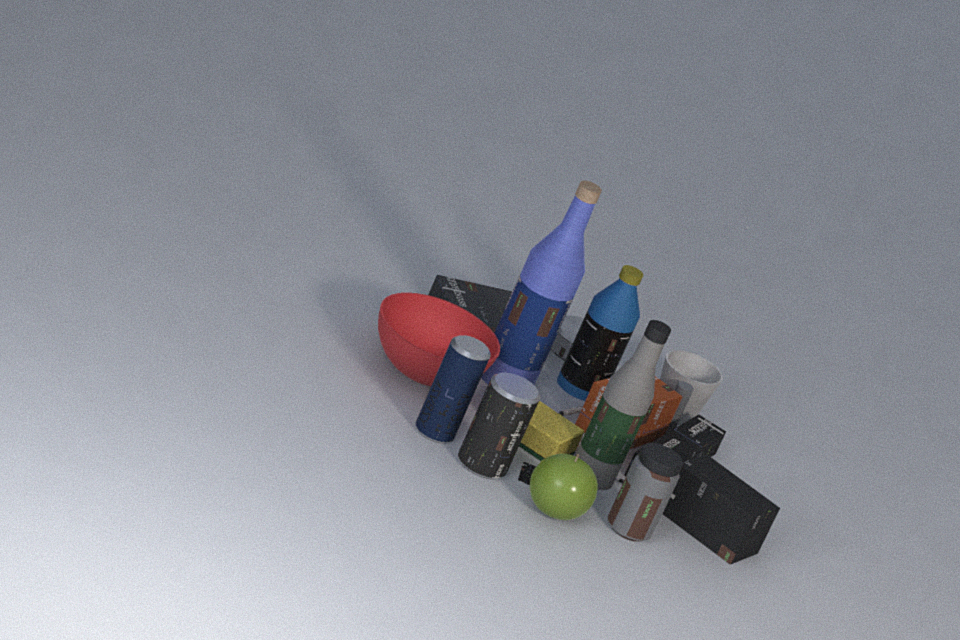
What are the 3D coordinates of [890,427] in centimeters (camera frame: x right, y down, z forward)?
(57.5, 15.1, 518.5)

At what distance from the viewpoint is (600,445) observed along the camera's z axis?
4.671 metres

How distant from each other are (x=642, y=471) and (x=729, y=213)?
1.125m

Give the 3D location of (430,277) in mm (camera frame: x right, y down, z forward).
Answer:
(-67, -58, 5046)

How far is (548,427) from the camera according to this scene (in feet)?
15.451

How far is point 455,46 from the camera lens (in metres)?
5.790

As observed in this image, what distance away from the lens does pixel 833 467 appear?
197.18 inches

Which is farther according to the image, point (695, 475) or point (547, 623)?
point (695, 475)

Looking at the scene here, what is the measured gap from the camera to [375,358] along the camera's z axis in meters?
4.780

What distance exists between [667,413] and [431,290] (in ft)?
1.234

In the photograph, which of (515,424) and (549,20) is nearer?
(515,424)

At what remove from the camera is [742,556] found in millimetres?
4674

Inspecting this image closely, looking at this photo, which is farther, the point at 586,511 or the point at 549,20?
the point at 549,20

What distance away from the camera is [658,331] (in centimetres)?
461.1

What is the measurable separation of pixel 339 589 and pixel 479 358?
0.456 metres

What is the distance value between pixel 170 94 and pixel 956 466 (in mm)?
1222

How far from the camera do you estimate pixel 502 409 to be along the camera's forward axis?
456.5 centimetres
